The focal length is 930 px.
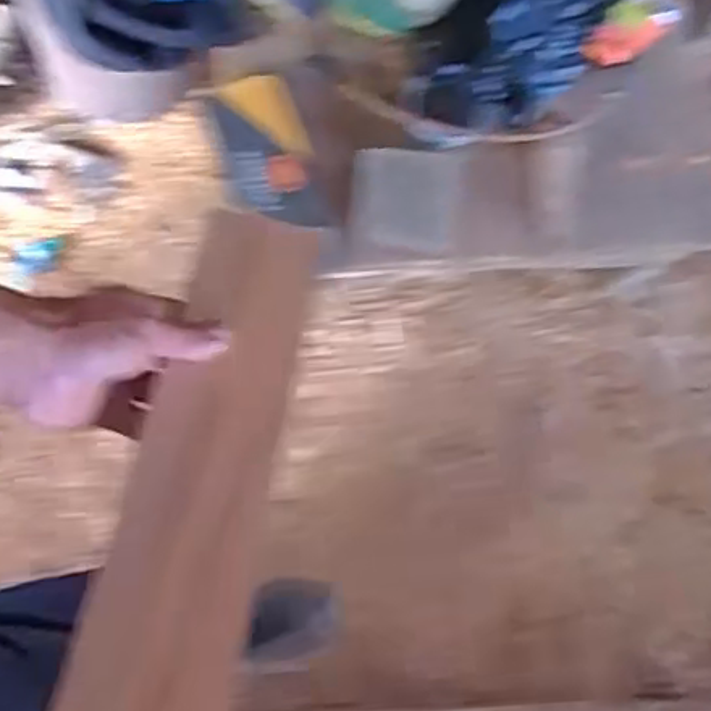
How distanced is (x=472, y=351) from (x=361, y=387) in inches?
7.70

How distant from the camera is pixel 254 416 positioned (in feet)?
1.84

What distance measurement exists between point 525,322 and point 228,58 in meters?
0.68

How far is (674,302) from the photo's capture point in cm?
159.9

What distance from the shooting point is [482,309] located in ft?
5.16

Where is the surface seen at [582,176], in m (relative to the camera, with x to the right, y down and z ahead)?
(0.286, -0.229, 1.180)

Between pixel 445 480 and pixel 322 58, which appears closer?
pixel 322 58

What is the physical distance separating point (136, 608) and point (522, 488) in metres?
1.09

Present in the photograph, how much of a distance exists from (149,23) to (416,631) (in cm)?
93.0

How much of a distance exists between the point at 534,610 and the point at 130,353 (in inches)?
42.91

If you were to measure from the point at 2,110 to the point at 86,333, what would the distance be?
118.6 centimetres

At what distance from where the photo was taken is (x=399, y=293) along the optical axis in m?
1.55

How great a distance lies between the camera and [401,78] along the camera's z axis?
3.949 ft

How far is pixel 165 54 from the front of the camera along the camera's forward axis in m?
1.16

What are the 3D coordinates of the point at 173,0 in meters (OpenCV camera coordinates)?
(-0.222, -0.431, 1.068)

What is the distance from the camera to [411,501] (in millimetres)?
1501

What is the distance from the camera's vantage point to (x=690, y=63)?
158.8 cm

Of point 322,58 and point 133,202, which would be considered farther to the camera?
point 133,202

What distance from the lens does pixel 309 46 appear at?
120.5cm

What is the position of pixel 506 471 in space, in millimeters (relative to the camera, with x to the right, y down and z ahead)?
(231, 169, 1539)
